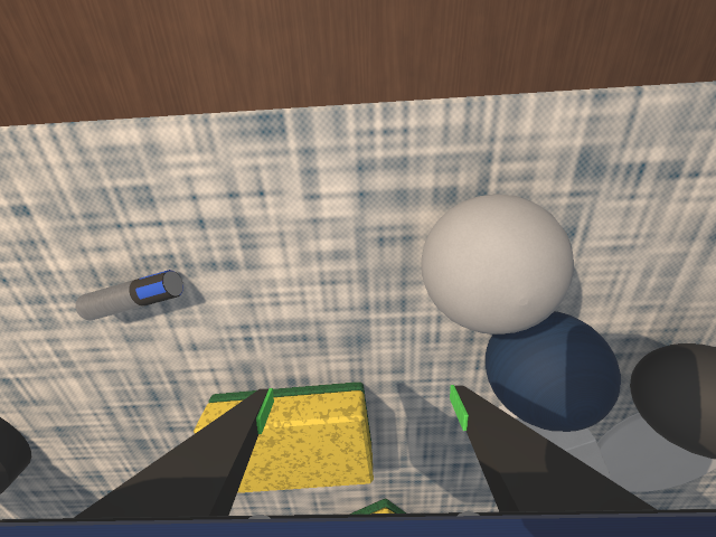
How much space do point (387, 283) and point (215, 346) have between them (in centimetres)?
10.9

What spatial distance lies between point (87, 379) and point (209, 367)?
0.079 m

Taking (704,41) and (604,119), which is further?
(704,41)

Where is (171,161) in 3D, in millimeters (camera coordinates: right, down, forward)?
(-82, -47, 138)

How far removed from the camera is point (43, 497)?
10.01 inches

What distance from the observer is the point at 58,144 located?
0.134m

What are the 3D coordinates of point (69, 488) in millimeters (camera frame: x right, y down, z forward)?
(-230, 175, 249)

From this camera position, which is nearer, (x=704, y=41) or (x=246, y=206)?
(x=246, y=206)

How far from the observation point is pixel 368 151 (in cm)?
13.6

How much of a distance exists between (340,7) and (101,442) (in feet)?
3.039

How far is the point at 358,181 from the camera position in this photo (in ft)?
0.466

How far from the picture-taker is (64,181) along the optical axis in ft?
0.464

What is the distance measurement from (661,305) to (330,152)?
19.8cm

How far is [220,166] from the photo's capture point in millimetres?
139

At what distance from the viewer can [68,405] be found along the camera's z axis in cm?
20.6

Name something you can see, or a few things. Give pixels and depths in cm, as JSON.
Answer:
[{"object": "coaster", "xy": [648, 458], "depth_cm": 22.9}, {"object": "ball", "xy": [497, 264], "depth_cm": 10.3}, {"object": "sponge", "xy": [305, 437], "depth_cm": 18.0}, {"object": "battery", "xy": [130, 295], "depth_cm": 15.2}]

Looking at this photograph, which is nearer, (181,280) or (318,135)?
(318,135)

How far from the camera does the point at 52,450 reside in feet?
0.746
